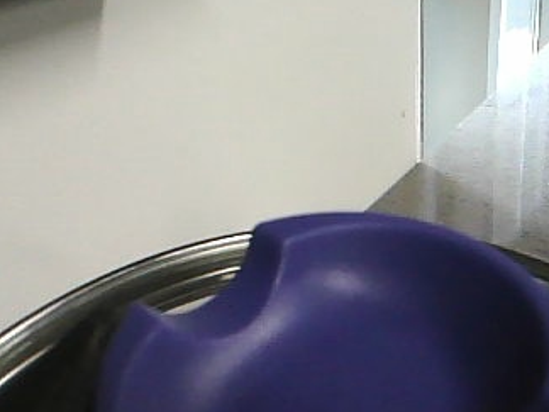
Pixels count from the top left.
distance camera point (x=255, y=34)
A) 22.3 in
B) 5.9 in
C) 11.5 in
A) 22.3 in

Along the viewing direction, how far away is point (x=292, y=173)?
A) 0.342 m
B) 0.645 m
B) 0.645 m

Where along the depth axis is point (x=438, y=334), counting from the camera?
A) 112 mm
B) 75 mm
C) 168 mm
A) 112 mm

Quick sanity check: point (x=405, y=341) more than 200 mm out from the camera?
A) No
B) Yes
A) No

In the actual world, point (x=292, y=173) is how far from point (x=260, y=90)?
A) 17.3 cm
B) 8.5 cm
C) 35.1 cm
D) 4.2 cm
B) 8.5 cm

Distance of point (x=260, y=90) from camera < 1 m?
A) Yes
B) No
A) Yes

